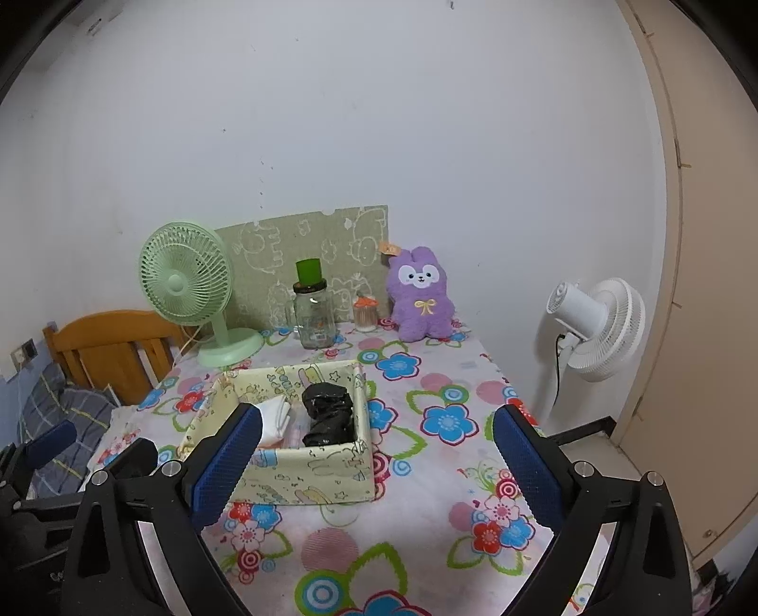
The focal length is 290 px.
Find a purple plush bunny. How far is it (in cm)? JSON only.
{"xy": [417, 281], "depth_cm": 61.5}
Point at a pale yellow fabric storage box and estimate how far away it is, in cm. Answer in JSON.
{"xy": [332, 473], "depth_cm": 24.7}
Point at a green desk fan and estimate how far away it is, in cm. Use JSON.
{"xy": [185, 266], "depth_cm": 44.1}
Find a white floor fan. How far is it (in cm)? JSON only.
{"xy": [604, 321], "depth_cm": 56.5}
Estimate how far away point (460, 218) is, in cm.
66.5
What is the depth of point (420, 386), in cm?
46.6
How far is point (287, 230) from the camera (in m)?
0.653
